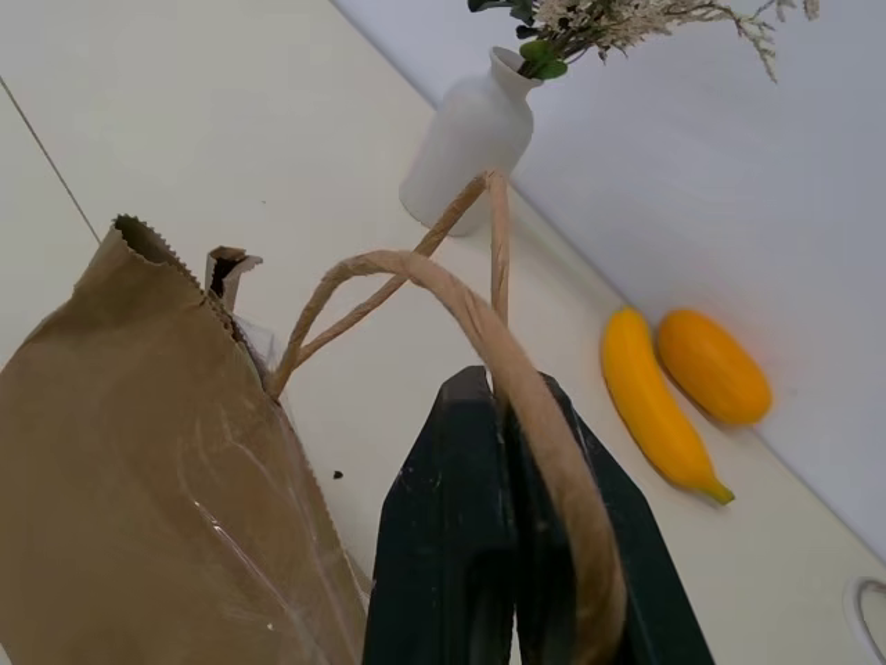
Say the depth of the orange fruit. Give it in cm.
46.0 centimetres
how far is it the orange fruit to the yellow banana
Give it in cm.
9.4 centimetres
How far off is the yellow banana from whoever took this picture, in cm?
40.6 centimetres
The orange fruit, length end to end, in cm?
11.7 centimetres
